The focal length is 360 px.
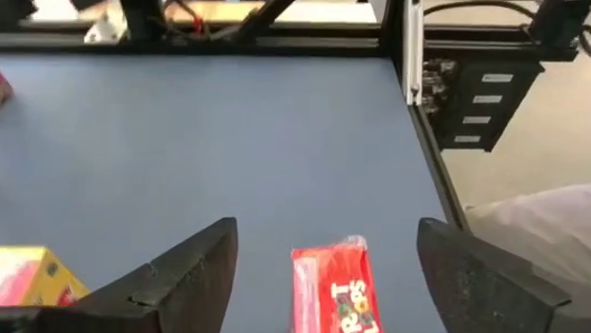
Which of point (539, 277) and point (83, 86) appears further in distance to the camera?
point (83, 86)

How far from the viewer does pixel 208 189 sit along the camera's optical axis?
0.37 m

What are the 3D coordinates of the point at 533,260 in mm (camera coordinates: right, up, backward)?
(395, -157, -594)

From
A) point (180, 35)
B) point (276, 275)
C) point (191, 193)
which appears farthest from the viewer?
point (180, 35)

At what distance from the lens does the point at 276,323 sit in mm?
280

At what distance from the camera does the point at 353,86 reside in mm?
493

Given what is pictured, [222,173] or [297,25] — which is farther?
[297,25]

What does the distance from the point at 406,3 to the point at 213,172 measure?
13.00 inches

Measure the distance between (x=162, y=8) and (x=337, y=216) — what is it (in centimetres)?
39.4

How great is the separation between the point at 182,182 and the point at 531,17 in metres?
0.59

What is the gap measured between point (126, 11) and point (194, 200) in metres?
0.31

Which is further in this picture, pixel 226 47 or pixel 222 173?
pixel 226 47

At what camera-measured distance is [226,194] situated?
365 millimetres

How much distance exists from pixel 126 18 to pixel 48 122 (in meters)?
0.18

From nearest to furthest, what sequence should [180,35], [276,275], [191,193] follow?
[276,275]
[191,193]
[180,35]

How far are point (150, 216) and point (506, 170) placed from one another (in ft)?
5.11

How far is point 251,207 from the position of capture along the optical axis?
1.167 ft

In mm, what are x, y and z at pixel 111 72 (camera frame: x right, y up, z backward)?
(-258, 132, -503)

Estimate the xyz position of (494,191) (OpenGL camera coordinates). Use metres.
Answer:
(0.799, -0.102, -1.446)

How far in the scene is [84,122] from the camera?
0.43 meters

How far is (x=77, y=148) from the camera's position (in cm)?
40.6

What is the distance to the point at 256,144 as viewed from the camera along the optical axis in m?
0.41

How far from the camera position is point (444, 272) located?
90mm
